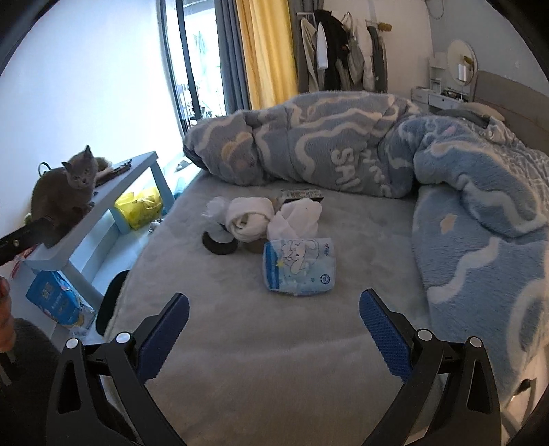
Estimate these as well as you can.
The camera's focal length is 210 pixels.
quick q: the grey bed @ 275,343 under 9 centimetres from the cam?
no
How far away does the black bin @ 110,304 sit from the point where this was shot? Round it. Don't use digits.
forty-four centimetres
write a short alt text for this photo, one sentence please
a robot gripper reaches over a bed where a few small items lie in front of a bunched-up quilt.
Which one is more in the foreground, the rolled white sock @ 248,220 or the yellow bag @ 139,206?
the rolled white sock
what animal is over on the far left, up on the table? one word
cat
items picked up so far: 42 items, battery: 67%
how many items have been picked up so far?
42 items
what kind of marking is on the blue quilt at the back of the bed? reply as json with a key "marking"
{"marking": "pale printed lettering"}
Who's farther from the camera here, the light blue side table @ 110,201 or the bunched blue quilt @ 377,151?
the light blue side table
